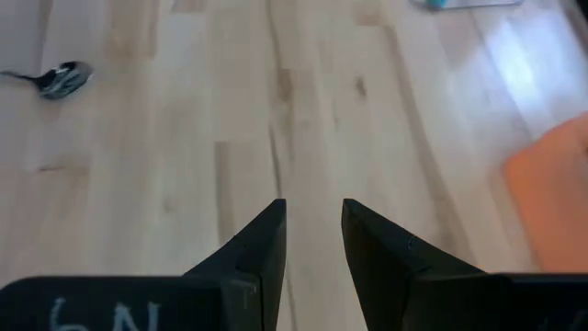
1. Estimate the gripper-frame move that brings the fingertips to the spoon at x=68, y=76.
18.5 cm left / 3.8 cm up / 14.3 cm forward
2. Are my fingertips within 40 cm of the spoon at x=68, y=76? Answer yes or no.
Yes
